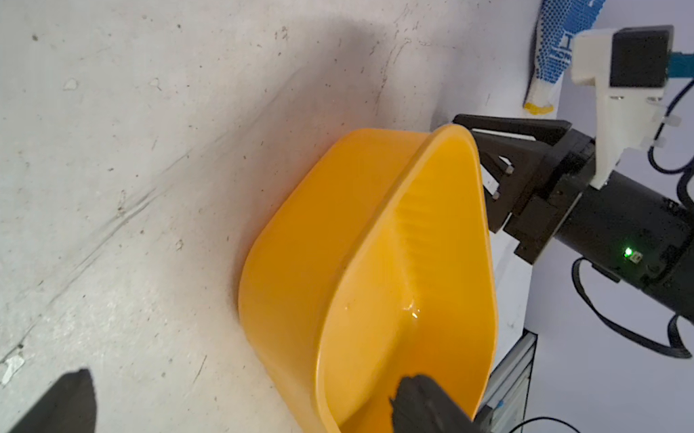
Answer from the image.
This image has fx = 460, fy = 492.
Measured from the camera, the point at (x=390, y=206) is 8 inches away.
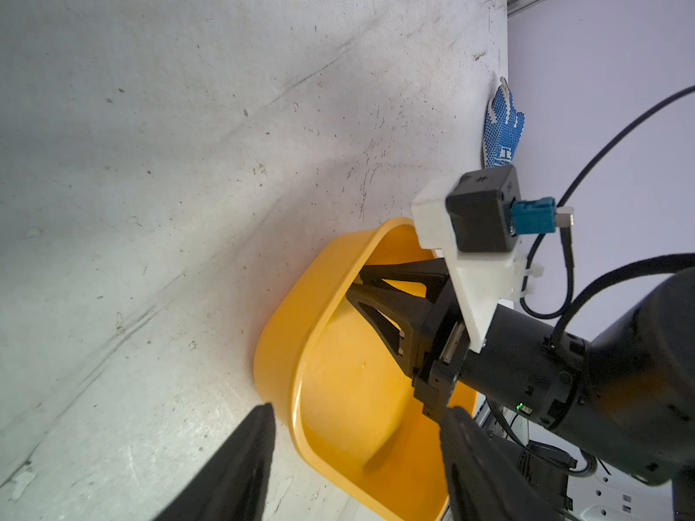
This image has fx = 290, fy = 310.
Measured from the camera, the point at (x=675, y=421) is 4 inches away.
